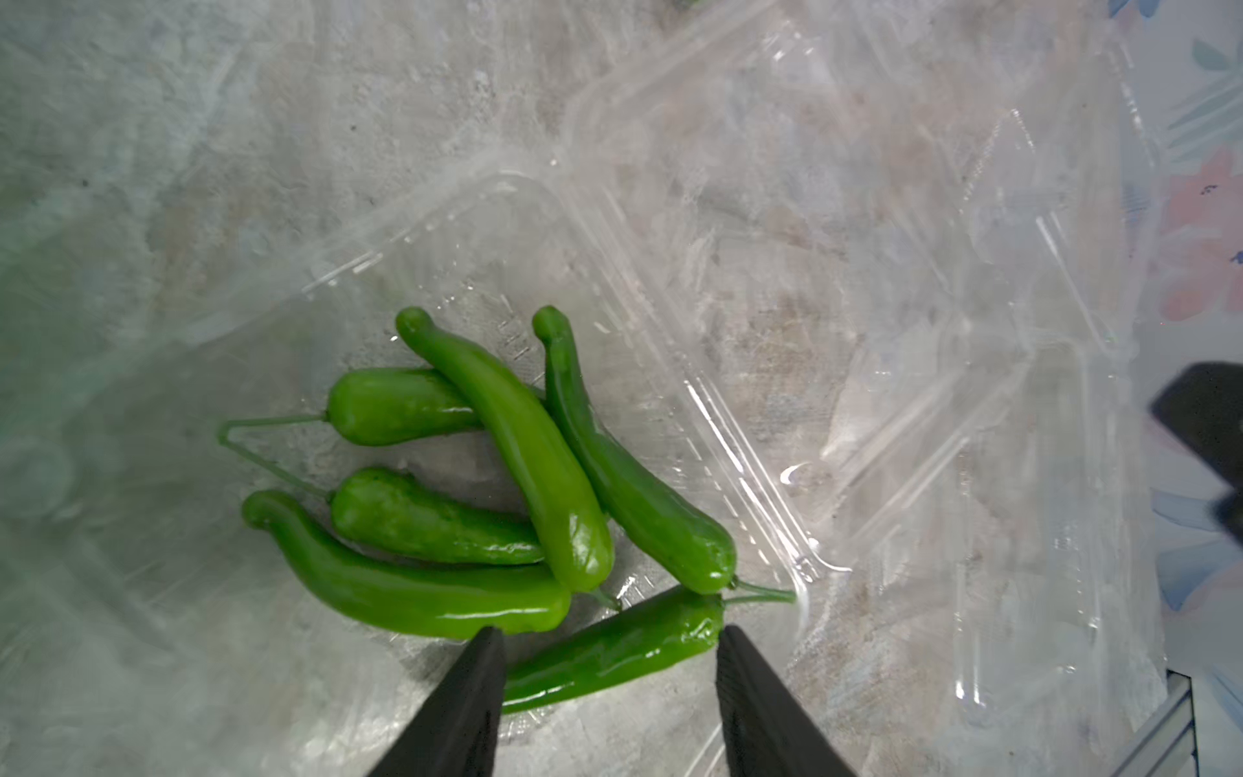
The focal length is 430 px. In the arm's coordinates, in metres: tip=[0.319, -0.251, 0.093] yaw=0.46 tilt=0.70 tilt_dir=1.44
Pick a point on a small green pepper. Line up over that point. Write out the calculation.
Small green pepper: pixel (395, 516)
Spot straight below the gripper: (551, 581)
Gap right in the image ≈ -0.045 m
Gap up in the image ≈ 0.020 m
Image right, in the arm's axes = (cos(yaw), sin(yaw)) = (cos(0.46), sin(0.46)) = (0.896, 0.444)
Image up, in the arm's axes = (-sin(yaw), cos(yaw)) = (-0.444, 0.896)
Move = gap right * image right + gap up * image up = -0.045 * (0.896, 0.444) + 0.020 * (-0.444, 0.896) = (-0.049, -0.002) m
New position = tip + move = (0.319, -0.251) + (-0.049, -0.002) = (0.270, -0.253) m
Distance to move = sqrt((-0.049)^2 + (-0.002)^2) = 0.049 m
Already lined up (within 0.02 m)? 0.049 >= 0.02, so no
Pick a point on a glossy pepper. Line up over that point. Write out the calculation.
Glossy pepper: pixel (563, 506)
Spot straight below the gripper: (551, 581)
Gap right in the image ≈ 0.000 m
Gap up in the image ≈ 0.022 m
Image right, in the arm's axes = (cos(yaw), sin(yaw)) = (cos(0.46), sin(0.46)) = (0.896, 0.444)
Image up, in the arm's axes = (-sin(yaw), cos(yaw)) = (-0.444, 0.896)
Move = gap right * image right + gap up * image up = 0.000 * (0.896, 0.444) + 0.022 * (-0.444, 0.896) = (-0.010, 0.020) m
New position = tip + move = (0.319, -0.251) + (-0.010, 0.020) = (0.309, -0.231) m
Distance to move = sqrt((-0.010)^2 + 0.020^2) = 0.022 m
Already lined up (within 0.02 m)? 0.022 >= 0.02, so no
